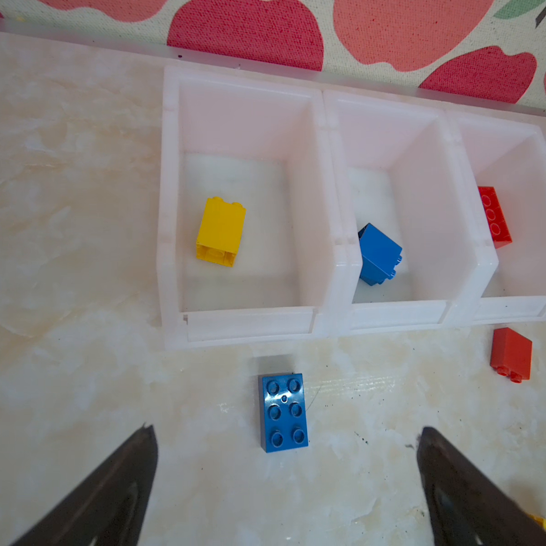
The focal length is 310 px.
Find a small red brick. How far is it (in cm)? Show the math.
Pixel: (513, 347)
Edges: (491, 353), (531, 357)
Size in pixels = √((531 - 491)² + (357 - 353)²) = 40 px
Physical size ≈ 3.8 cm
Depth = focal length · physical size / size in pixels = 310 · 3.8 / 40 = 29.4 cm
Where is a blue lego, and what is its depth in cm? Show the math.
Pixel: (285, 427)
Edges: (262, 414), (305, 411)
Size in pixels = √((305 - 262)² + (414 - 411)²) = 43 px
Physical size ≈ 3.1 cm
Depth = focal length · physical size / size in pixels = 310 · 3.1 / 43 = 22.3 cm
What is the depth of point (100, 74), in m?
0.290
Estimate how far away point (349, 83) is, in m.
0.402
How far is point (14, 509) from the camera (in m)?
0.187
